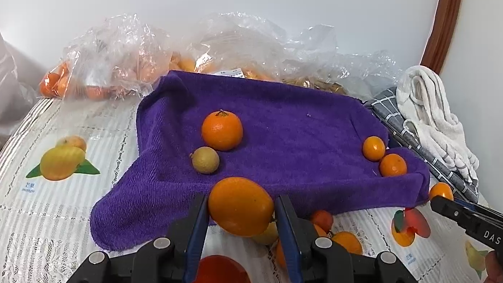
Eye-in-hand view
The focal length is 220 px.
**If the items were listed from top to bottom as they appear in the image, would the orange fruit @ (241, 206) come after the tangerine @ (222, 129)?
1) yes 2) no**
1) yes

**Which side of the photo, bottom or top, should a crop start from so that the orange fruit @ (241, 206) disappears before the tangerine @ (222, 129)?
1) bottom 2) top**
1) bottom

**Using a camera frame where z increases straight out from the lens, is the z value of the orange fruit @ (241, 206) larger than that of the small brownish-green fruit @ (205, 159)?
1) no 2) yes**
1) no

